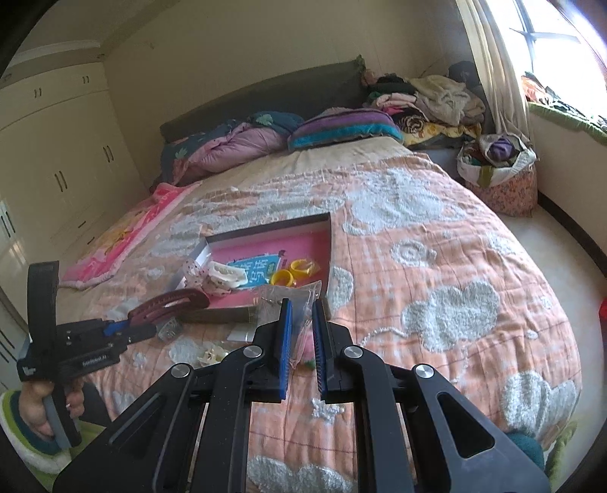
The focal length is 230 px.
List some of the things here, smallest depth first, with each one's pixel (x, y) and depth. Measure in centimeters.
- floral comforter: [422, 270], 30.9 cm
- yellow tape roll: [284, 277], 35.6 cm
- yellow tape roll: [300, 269], 36.0 cm
- blue packet: [259, 269], 40.8 cm
- open cardboard box: [309, 237], 45.6 cm
- pink blanket: [105, 256], 76.9 cm
- purple striped pillow: [333, 125], 112.4 cm
- clothes pile: [429, 111], 124.1 cm

